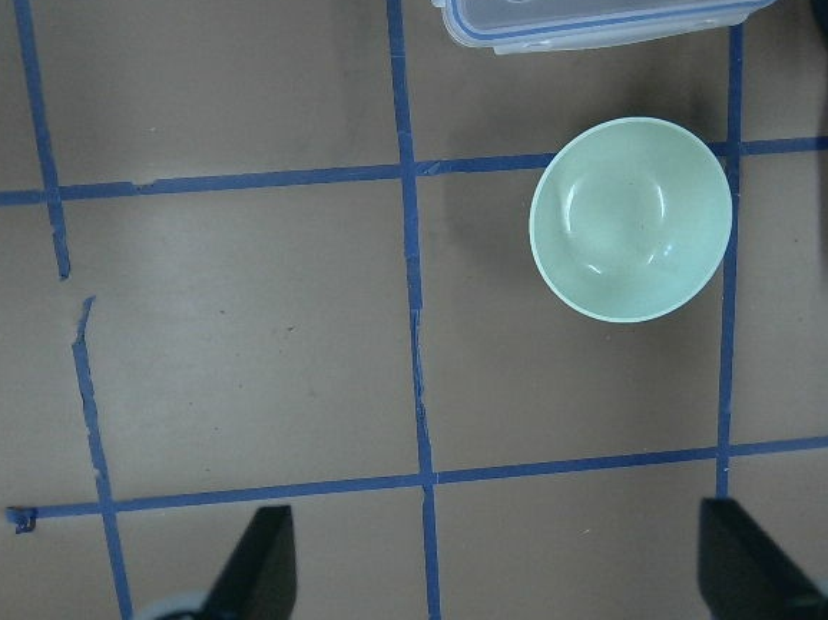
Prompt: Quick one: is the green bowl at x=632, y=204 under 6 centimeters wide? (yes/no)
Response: no

